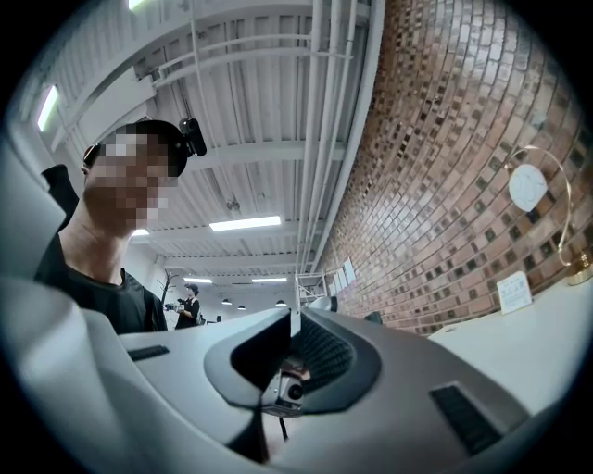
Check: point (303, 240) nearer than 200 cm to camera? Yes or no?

no

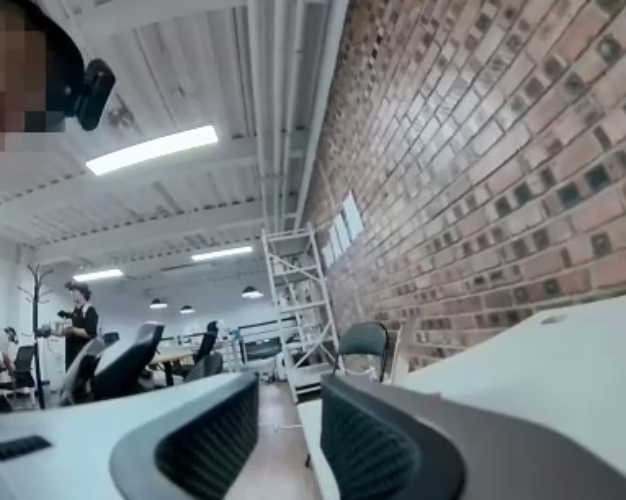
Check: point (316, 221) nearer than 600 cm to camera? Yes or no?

yes

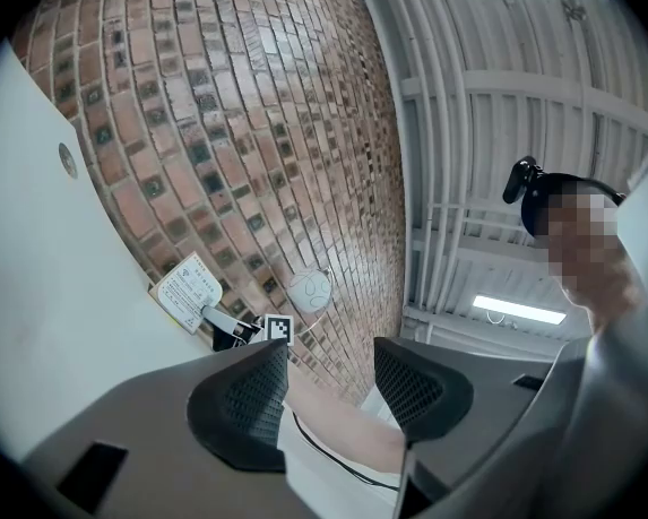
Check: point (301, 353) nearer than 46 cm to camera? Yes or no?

no

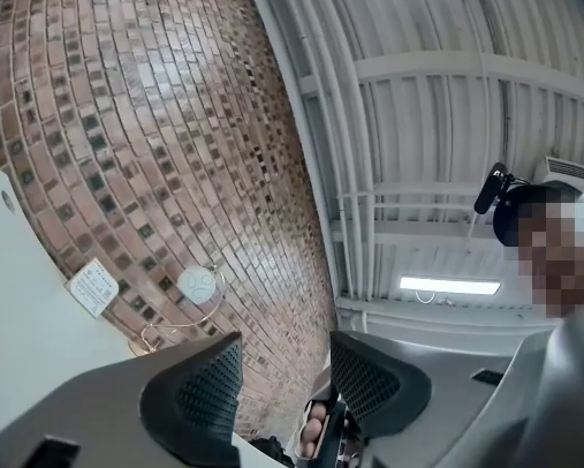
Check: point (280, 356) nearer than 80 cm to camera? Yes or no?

no

